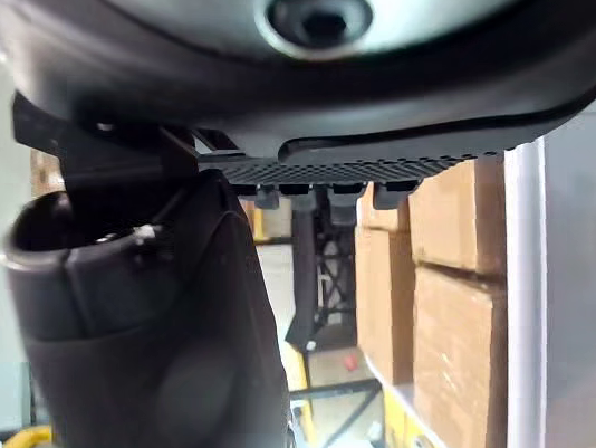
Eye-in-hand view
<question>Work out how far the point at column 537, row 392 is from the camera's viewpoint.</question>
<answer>approximately 349 mm</answer>
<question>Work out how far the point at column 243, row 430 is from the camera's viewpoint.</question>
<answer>approximately 64 mm</answer>
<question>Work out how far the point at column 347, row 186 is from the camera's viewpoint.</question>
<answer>approximately 128 mm</answer>
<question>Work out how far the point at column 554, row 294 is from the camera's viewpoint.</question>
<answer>approximately 330 mm</answer>
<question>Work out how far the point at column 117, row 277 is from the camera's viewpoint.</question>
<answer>approximately 44 mm</answer>
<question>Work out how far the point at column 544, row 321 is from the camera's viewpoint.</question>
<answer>approximately 330 mm</answer>
